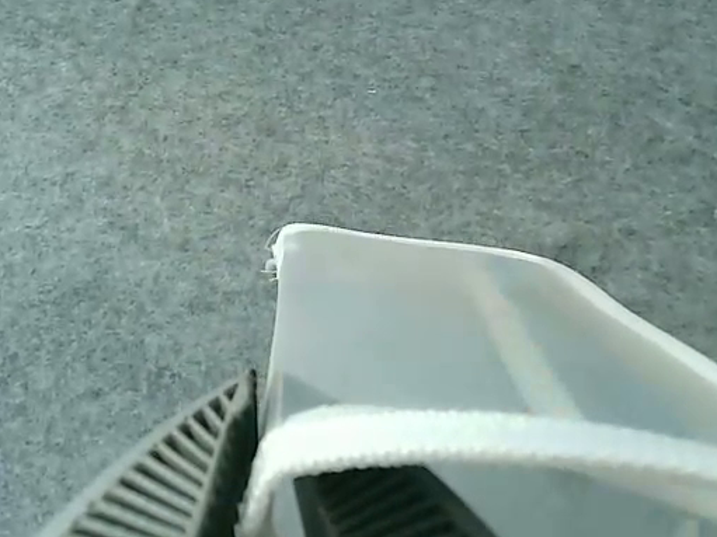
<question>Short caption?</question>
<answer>Gripper holding a translucent white pouch</answer>
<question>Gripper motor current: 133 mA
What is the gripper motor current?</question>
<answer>133 mA</answer>
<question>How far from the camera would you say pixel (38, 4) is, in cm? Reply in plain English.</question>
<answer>Depth: 39.8 centimetres.</answer>
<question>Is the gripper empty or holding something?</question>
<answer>It is holding the white-edged, translucent item.</answer>
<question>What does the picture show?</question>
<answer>A gripper with dark ribbed fingers grasps a translucent, pouch-like item with white edging above a grey, carpet-like surface.</answer>
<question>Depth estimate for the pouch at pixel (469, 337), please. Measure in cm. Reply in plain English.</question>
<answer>It's 26.8 centimetres away.</answer>
